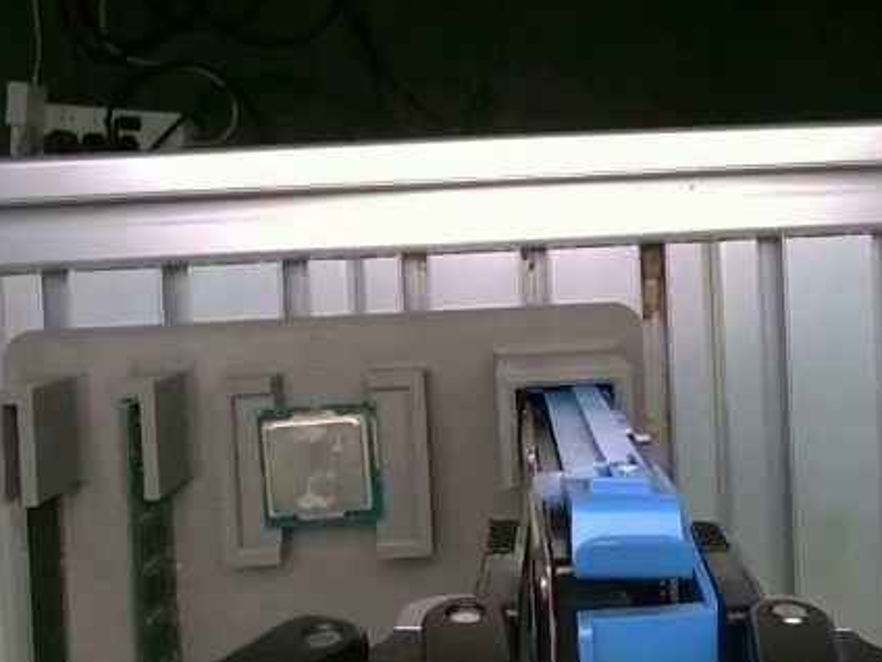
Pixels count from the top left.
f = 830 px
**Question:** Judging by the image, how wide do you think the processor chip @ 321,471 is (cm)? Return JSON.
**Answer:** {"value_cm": 3.4}

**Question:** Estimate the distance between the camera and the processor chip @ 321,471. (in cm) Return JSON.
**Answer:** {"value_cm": 25.3}

